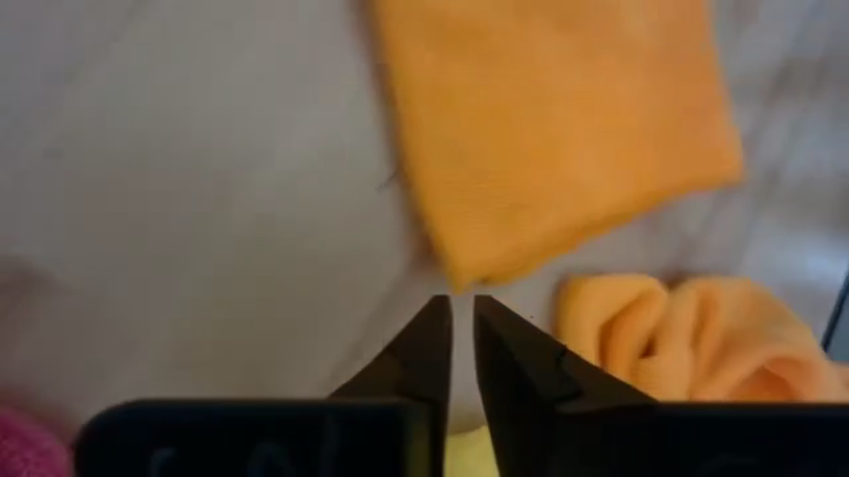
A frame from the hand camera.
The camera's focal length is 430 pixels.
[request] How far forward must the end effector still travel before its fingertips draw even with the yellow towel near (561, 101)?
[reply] About 7.1 cm.
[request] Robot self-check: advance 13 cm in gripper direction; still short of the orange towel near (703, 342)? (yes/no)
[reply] No.
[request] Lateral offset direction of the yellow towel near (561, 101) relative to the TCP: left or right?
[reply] Right.
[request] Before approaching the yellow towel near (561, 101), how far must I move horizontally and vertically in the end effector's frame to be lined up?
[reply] Right: 3.9 cm, then up: 5.1 cm.
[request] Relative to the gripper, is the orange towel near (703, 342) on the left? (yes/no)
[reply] No.
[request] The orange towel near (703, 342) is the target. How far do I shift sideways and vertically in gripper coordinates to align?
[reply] Right: 11.2 cm, then down: 5.1 cm.
